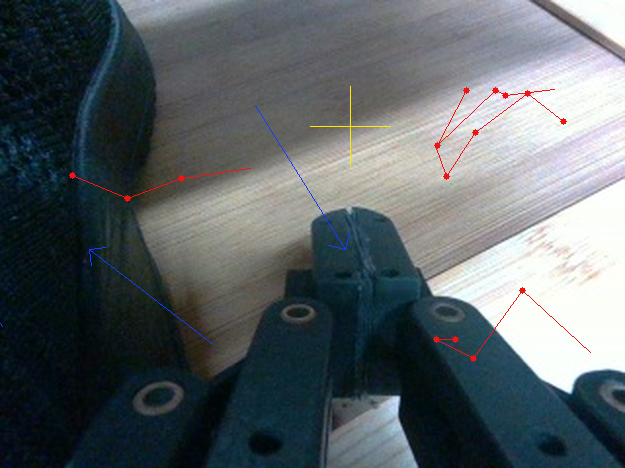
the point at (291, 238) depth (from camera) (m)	0.123
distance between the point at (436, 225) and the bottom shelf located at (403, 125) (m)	0.042
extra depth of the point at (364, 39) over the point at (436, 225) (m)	0.049
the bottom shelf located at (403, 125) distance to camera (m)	0.147
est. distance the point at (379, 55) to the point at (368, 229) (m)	0.105
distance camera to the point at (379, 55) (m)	0.168
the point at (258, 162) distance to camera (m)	0.139
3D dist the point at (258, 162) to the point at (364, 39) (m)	0.077
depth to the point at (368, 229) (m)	0.091
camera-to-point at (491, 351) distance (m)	0.061
